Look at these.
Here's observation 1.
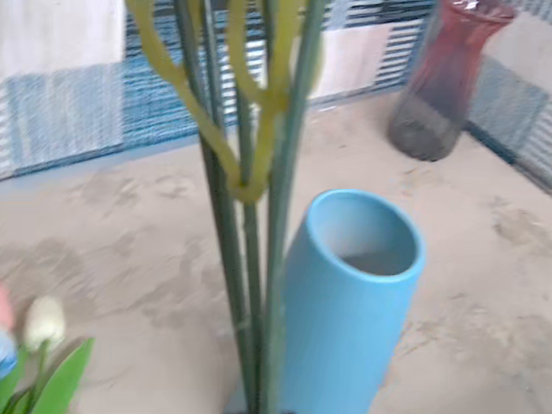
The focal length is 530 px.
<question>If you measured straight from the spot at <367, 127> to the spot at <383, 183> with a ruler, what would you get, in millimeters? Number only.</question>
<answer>124</answer>
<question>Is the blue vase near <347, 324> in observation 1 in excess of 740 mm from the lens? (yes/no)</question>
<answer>No.</answer>
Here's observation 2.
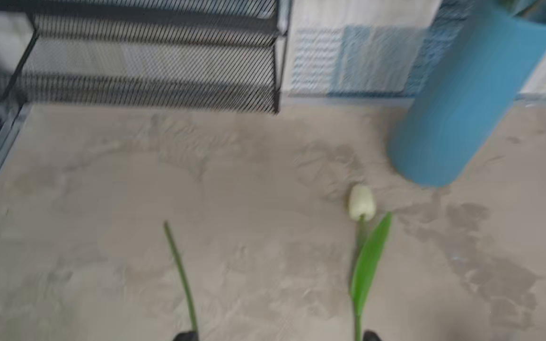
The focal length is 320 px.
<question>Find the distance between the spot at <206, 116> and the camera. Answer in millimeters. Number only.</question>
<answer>484</answer>
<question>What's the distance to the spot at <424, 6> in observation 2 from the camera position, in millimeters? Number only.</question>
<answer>446</answer>
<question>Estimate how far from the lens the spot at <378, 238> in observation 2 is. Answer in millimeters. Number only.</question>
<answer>371</answer>
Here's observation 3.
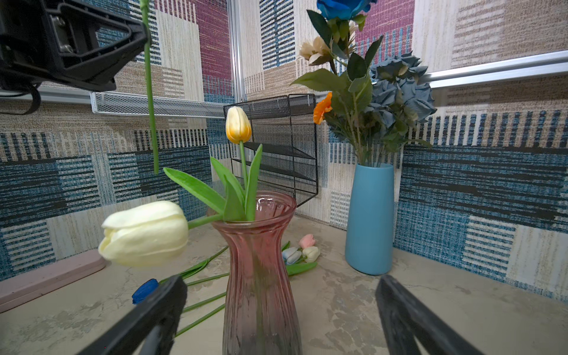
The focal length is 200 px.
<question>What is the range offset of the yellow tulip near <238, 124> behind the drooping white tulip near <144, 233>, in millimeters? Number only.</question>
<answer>140</answer>
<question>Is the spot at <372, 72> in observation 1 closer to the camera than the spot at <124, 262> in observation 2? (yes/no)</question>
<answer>No.</answer>
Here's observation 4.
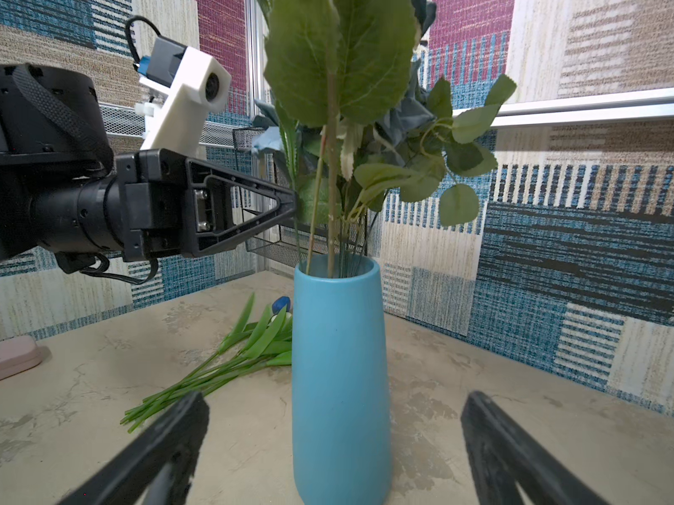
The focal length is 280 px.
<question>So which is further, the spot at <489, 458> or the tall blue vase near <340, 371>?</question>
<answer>tall blue vase near <340, 371></answer>
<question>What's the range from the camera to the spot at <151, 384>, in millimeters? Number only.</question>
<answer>415</answer>
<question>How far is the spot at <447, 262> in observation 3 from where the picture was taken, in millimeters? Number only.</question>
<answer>486</answer>
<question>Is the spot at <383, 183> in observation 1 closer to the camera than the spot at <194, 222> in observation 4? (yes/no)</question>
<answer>No.</answer>
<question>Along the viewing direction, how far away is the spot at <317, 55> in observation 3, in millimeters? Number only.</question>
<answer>299</answer>
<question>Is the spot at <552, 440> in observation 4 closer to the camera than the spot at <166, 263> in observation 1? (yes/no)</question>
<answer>Yes.</answer>
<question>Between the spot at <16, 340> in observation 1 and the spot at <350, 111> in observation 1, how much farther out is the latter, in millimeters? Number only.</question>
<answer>382</answer>
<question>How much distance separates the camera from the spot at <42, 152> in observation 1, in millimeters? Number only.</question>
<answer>609</answer>
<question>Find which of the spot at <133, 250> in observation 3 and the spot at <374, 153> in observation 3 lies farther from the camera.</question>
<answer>spot at <374, 153> in observation 3</answer>
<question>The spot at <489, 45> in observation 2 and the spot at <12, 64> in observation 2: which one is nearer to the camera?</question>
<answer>spot at <489, 45> in observation 2</answer>
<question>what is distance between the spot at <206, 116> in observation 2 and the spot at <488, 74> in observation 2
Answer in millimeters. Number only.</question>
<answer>358</answer>
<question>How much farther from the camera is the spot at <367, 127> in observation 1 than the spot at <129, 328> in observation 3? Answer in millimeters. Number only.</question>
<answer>749</answer>
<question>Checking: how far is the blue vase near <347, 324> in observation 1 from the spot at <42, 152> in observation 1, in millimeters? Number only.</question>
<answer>454</answer>
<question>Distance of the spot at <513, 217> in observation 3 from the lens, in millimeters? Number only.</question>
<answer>403</answer>
